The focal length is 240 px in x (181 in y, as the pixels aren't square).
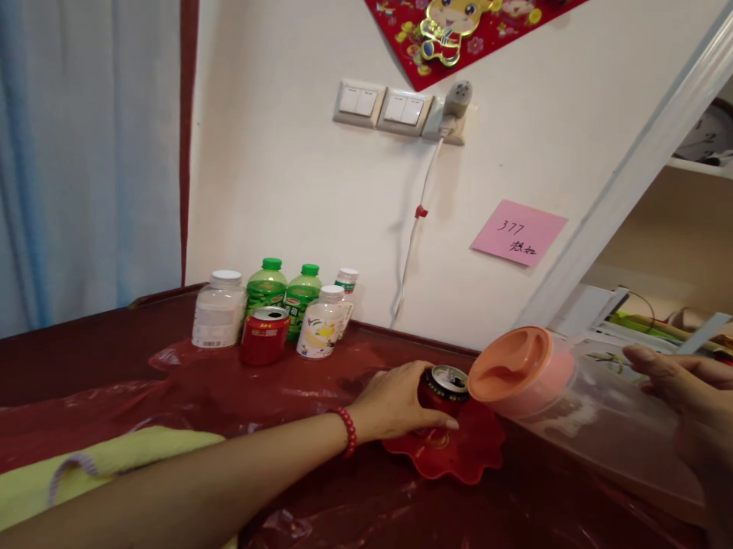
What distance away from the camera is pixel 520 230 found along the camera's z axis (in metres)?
0.46

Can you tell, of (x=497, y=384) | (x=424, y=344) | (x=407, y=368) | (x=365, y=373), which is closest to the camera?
(x=497, y=384)

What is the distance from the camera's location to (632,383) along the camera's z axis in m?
0.21

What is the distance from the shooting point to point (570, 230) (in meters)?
0.44

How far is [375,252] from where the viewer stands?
1.771 feet

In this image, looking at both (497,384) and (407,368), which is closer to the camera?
(497,384)

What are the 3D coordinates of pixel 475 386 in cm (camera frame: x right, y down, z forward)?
(12.3, 16.5, 25.7)

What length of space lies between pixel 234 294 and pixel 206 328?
0.278ft

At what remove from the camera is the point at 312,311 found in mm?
429

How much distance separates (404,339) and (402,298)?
0.438 feet

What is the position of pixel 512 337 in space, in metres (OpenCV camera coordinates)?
(0.174, 0.100, 0.270)

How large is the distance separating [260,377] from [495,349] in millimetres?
352

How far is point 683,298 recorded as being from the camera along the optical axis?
98.3 cm

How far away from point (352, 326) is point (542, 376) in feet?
1.49

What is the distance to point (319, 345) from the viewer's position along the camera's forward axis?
43.4cm

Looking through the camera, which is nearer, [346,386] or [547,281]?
[346,386]

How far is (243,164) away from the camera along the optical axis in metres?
0.54

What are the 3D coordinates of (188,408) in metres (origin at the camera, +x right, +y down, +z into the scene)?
(-0.217, 0.219, 0.322)

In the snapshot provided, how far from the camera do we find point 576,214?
1.417ft

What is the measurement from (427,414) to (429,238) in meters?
0.40

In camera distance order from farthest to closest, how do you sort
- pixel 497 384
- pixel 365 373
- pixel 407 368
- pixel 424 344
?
pixel 424 344 → pixel 365 373 → pixel 407 368 → pixel 497 384

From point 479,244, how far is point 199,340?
1.876ft

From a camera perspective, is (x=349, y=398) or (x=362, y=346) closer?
(x=349, y=398)
